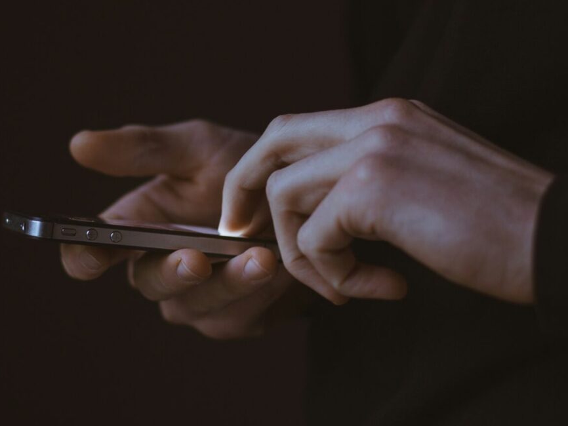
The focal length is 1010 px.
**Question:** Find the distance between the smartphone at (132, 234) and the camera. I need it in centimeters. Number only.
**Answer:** 41

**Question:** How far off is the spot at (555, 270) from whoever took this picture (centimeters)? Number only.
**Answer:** 30

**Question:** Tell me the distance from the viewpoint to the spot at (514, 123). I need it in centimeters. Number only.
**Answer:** 39

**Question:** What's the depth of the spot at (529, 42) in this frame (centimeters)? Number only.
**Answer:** 38

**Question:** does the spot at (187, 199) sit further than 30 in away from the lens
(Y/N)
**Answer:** N.

